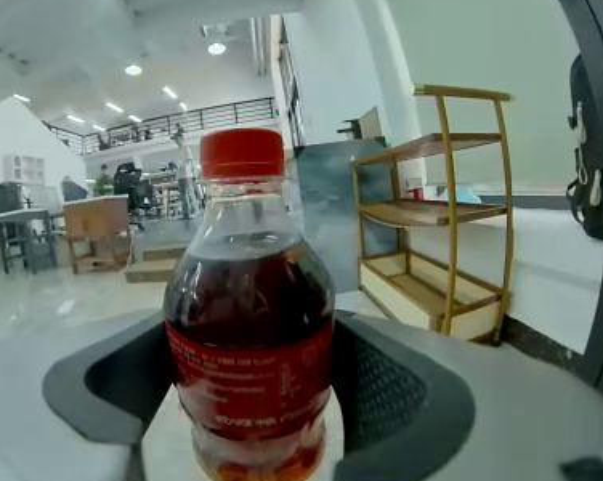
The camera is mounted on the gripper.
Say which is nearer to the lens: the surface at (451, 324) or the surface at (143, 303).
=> the surface at (451, 324)
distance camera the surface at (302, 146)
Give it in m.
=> 1.18 m
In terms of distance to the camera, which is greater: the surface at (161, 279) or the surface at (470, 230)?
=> the surface at (161, 279)
